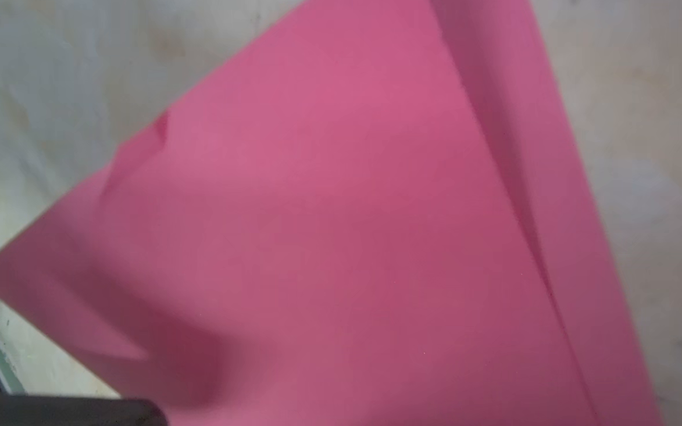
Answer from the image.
The spot at pixel column 189, row 424 has a depth from the camera of 11.3 centimeters.
The camera sees the spot at pixel column 508, row 376 at a depth of 6.5 centimeters.
Seen from the camera, the spot at pixel column 296, row 112 lies at a depth of 8.4 centimeters.
From where the picture was taken, the spot at pixel column 309, row 130 is about 8.2 centimeters away.
The spot at pixel column 431, row 113 has a depth from the camera of 7.0 centimeters.
Measured point to point, the spot at pixel column 450, row 299 and the spot at pixel column 189, row 424 are 9.2 centimeters apart.
The spot at pixel column 450, row 299 lies at roughly 7.0 centimeters from the camera.
